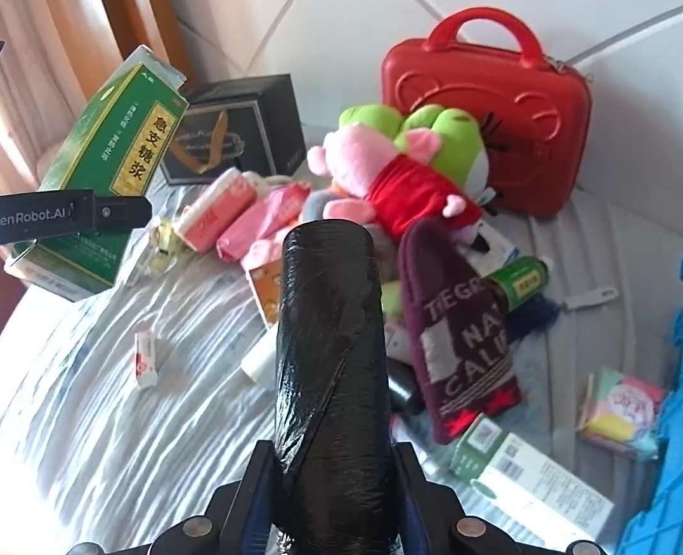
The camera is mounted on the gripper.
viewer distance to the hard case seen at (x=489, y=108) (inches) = 17.4
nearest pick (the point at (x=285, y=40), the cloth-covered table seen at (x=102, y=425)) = cloth-covered table seen at (x=102, y=425)
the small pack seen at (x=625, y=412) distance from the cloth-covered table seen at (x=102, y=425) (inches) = 21.8
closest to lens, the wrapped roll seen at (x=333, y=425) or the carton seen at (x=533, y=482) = wrapped roll
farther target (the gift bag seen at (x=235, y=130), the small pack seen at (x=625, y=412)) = gift bag
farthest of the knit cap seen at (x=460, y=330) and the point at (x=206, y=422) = point at (x=206, y=422)
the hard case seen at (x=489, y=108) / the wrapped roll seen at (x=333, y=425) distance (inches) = 18.3
